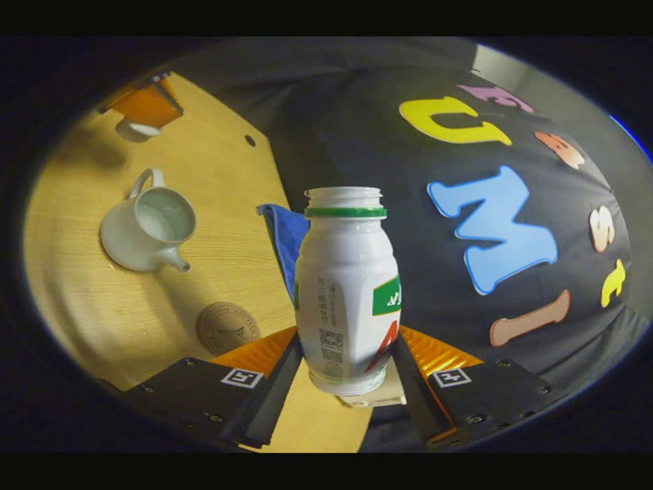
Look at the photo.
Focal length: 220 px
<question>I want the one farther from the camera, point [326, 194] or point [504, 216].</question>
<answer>Point [504, 216].</answer>
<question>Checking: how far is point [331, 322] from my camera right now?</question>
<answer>9.9 centimeters.</answer>
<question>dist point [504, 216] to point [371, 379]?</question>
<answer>51.5 centimeters.</answer>
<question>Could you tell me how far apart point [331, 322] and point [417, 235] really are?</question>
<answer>42.7 centimeters.</answer>
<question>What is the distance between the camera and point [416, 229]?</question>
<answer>47.3 centimeters.</answer>
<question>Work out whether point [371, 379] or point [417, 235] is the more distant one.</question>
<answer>Point [417, 235].</answer>
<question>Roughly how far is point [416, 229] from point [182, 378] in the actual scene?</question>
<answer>50.0 centimeters.</answer>
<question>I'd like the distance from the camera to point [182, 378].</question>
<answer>5.9 centimeters.</answer>
